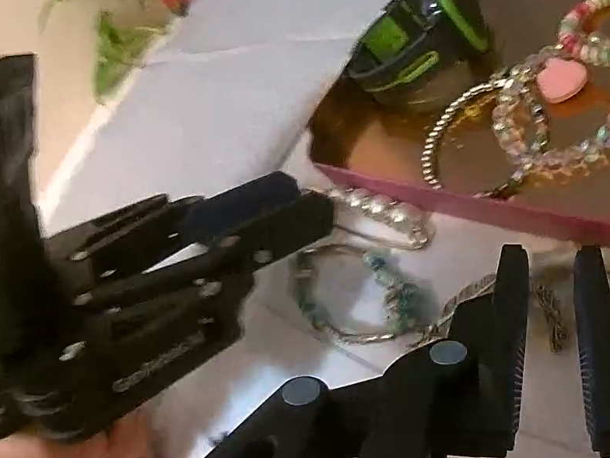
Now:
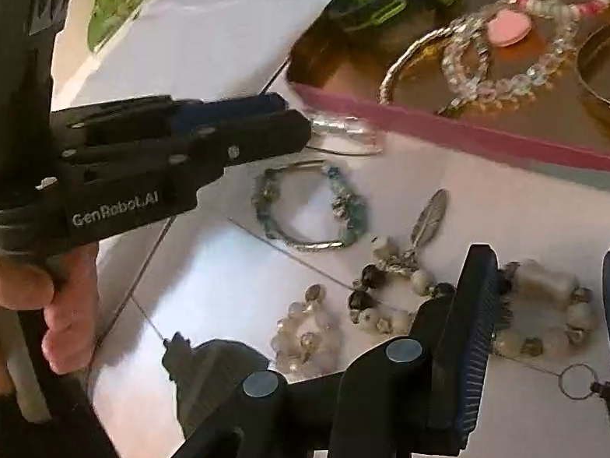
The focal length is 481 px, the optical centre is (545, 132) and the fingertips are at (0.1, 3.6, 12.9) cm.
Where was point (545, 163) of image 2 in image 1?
out of view
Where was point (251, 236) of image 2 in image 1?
[298, 331]
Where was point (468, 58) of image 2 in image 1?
[522, 120]
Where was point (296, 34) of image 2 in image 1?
[315, 97]
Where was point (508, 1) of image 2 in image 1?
[555, 48]
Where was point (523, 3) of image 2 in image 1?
[575, 50]
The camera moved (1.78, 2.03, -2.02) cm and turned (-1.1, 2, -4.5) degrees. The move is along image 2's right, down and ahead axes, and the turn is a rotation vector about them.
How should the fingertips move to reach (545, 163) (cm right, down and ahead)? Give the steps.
Match in image 1: out of view, so can't triangulate
Estimated depth ≈ 15.1 cm
Right of the camera = (x - centre x) · depth / focal length = (545 - 545) · 15.1 / 481 = 0.0 cm
Down from the camera = (y - centre y) · depth / focal length = (163 - 132) · 15.1 / 481 = 1.0 cm
From the fingertips = (right, down, depth) - fingertips = (0.0, 1.0, 15.1) - (0.1, 3.6, 12.9) = (-0.1, -2.6, 2.2) cm
Between the fingers? no
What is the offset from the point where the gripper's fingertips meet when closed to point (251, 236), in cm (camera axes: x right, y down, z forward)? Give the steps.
Match in image 1: (298, 331)
Lens distortion: too large to triangulate
Estimated depth ≈ 17.2 cm
Right of the camera ≈ -12.4 cm
Down from the camera ≈ 4.4 cm
From the fingertips = (right, down, depth) - fingertips = (-12.4, 4.4, 17.2) - (0.1, 3.6, 12.9) = (-12.5, 0.8, 4.3) cm
Between the fingers? no
